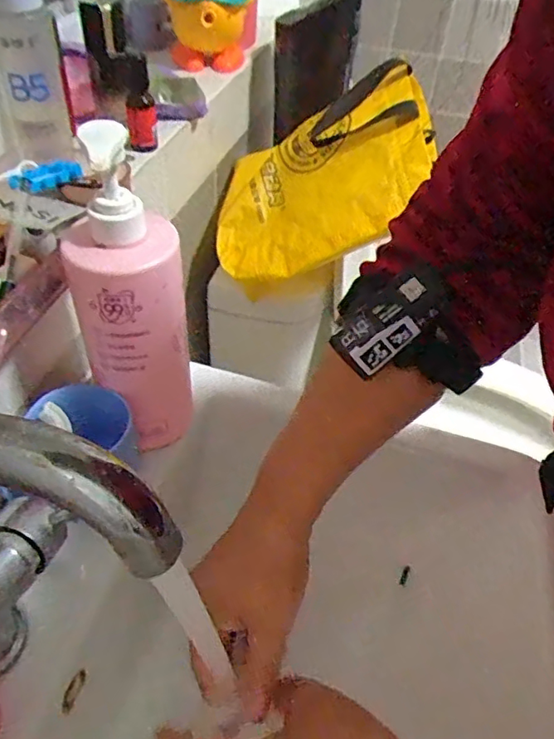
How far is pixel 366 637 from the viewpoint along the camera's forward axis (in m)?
0.464

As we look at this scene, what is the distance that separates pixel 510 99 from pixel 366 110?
39.8 centimetres

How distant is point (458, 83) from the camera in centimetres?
152.1

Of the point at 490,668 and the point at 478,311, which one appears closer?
the point at 478,311

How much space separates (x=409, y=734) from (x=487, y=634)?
0.321ft

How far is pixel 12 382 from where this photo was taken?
1.425ft

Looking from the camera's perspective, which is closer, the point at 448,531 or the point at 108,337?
the point at 108,337

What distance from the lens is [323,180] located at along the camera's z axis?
0.627 m

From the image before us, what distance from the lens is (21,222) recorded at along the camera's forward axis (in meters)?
0.403

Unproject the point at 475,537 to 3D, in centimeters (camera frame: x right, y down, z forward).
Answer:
(17.4, 14.7, 48.4)

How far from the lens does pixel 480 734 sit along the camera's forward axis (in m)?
0.403

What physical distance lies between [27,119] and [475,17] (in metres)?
1.449

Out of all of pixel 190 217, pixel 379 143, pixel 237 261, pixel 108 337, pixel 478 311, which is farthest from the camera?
pixel 190 217

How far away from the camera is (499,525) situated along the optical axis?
481 millimetres

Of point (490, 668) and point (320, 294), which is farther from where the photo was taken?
point (320, 294)

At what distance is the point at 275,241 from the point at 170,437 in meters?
0.290

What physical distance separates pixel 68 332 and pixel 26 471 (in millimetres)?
342

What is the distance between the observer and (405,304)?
0.299 meters

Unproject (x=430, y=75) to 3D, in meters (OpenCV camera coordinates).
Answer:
(0.414, -0.794, 1.495)

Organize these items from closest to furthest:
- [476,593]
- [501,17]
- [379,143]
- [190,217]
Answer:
[476,593] < [379,143] < [190,217] < [501,17]

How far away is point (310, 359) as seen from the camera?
2.534 feet

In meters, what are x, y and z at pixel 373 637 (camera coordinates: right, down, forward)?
(0.081, 0.225, 0.464)

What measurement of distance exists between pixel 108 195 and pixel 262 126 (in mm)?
570
